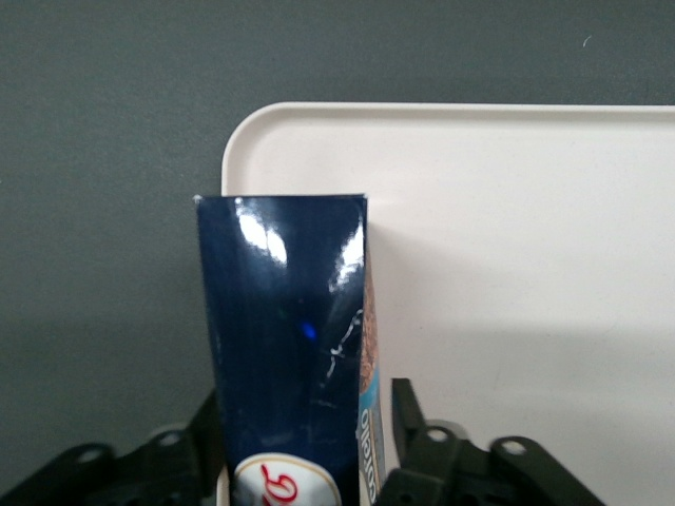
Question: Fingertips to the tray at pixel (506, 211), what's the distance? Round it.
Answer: 13 centimeters

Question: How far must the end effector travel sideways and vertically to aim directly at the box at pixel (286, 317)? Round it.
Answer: Left: 0 centimeters, up: 4 centimeters

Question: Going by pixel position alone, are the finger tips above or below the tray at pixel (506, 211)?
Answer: Below

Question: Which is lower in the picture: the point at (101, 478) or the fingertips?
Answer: The point at (101, 478)

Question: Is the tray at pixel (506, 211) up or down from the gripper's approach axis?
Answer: Up

